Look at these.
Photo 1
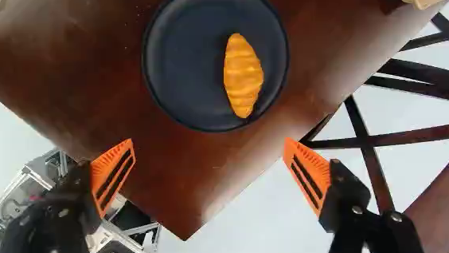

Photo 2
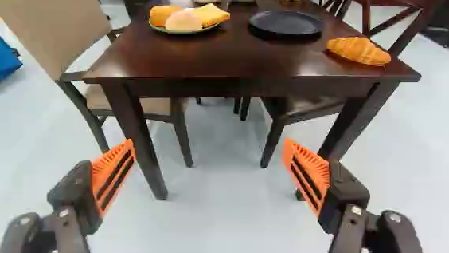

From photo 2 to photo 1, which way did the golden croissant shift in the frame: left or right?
left

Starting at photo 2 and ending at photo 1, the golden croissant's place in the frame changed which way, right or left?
left

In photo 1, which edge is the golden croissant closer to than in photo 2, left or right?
left

